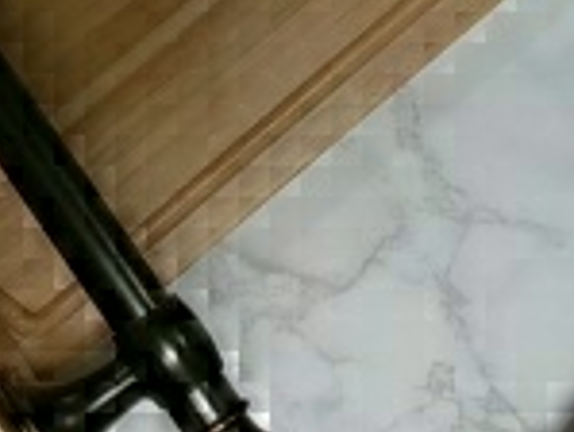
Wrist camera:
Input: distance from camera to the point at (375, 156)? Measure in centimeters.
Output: About 46.6 cm from the camera.
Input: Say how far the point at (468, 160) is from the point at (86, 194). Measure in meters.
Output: I'd say 0.162 m.
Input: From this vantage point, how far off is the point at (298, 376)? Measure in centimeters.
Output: It's 46.3 cm away.
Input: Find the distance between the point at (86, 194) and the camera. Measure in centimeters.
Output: It's 37.4 cm away.
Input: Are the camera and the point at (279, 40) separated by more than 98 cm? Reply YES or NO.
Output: NO
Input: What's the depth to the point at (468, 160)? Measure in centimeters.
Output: About 46.8 cm.
